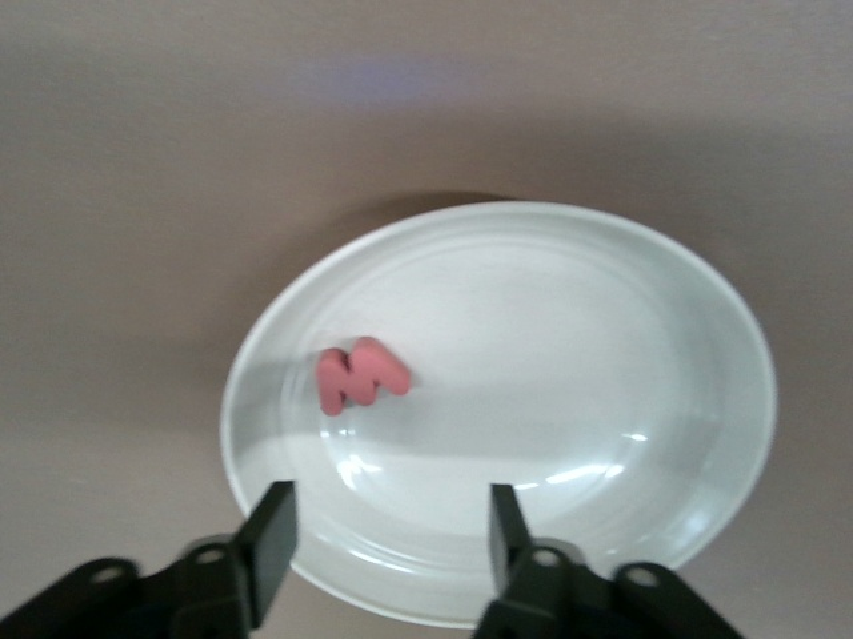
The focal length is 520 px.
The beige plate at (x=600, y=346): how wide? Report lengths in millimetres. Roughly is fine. around 191 millimeters
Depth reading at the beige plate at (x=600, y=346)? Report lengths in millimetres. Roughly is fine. around 189 millimeters
